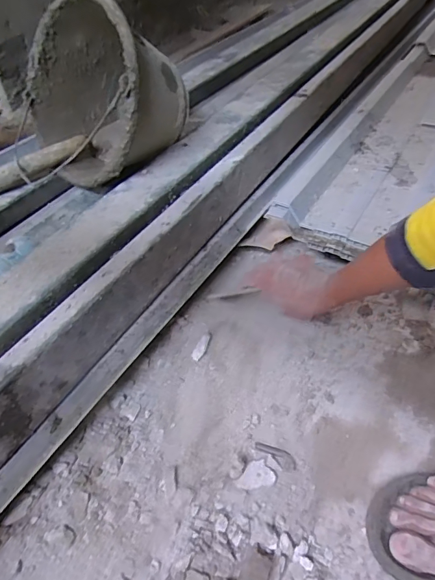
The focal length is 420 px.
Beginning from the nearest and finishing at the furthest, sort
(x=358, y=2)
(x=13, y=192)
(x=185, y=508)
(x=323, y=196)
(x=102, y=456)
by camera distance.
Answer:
(x=185, y=508) → (x=102, y=456) → (x=13, y=192) → (x=323, y=196) → (x=358, y=2)

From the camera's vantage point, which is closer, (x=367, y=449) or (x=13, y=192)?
(x=367, y=449)

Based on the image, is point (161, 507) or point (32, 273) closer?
point (161, 507)

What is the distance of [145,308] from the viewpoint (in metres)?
0.58

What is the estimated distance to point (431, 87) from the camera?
3.681ft

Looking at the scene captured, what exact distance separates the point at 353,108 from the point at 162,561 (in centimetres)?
93.2

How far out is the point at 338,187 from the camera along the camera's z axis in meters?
0.77

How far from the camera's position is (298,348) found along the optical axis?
0.62 m

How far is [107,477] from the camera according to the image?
0.49 metres

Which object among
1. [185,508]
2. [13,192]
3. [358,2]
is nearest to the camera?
[185,508]

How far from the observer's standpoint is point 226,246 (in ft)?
2.35

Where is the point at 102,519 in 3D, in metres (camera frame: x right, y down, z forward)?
(-0.126, 0.253, 0.461)

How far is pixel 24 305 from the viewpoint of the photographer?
0.47m

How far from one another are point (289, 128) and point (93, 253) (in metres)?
0.53

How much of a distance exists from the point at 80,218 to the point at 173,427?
0.31m

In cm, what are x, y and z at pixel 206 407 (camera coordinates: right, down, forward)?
(-1.5, 15.7, 56.2)

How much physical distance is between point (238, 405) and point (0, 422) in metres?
0.28

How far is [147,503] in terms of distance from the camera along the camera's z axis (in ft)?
1.54

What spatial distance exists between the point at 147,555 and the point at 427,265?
0.40 m

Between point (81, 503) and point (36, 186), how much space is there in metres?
0.48

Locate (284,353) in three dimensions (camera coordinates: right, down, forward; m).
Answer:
(0.097, 0.093, 0.609)

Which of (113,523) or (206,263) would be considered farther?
(206,263)

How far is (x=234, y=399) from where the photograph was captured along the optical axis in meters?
0.56
